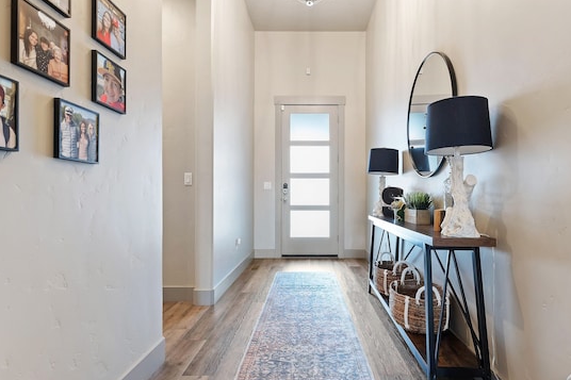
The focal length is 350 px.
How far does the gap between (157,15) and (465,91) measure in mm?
1805

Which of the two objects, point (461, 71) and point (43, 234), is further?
point (461, 71)

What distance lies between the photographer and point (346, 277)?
4.02m

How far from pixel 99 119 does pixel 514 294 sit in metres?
1.91

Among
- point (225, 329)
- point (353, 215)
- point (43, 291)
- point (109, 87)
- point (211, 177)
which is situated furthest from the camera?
point (353, 215)

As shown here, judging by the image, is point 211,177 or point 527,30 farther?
point 211,177

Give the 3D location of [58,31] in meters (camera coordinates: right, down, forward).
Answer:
(-0.77, -0.54, 1.22)

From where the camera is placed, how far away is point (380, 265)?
315 cm

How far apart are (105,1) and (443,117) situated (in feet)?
5.11

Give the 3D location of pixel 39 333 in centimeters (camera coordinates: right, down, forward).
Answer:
(-78, 46, 116)

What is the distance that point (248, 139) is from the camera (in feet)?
15.8

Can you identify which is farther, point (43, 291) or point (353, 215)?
point (353, 215)

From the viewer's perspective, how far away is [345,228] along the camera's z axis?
5.17 m

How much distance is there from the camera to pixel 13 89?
3.42 ft

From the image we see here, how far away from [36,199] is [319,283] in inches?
118

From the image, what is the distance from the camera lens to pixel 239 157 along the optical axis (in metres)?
4.20

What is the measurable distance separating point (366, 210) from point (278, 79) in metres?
2.35

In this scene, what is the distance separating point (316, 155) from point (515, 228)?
382 cm

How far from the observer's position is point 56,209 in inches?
48.6

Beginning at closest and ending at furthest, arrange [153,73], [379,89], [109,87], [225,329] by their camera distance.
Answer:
1. [109,87]
2. [153,73]
3. [225,329]
4. [379,89]

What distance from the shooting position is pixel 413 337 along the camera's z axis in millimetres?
2002

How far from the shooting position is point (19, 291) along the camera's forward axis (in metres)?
1.08

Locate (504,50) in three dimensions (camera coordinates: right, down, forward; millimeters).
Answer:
(1005, -640, 1547)
